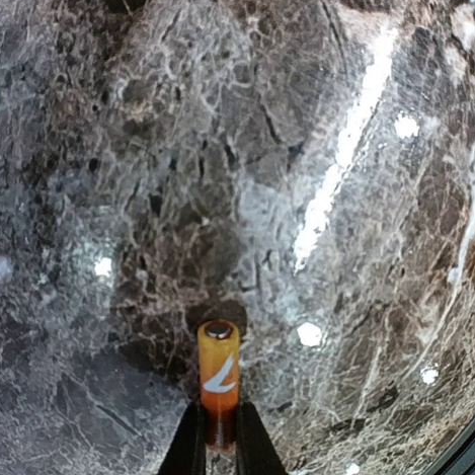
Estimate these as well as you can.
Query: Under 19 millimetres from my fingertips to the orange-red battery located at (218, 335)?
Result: no
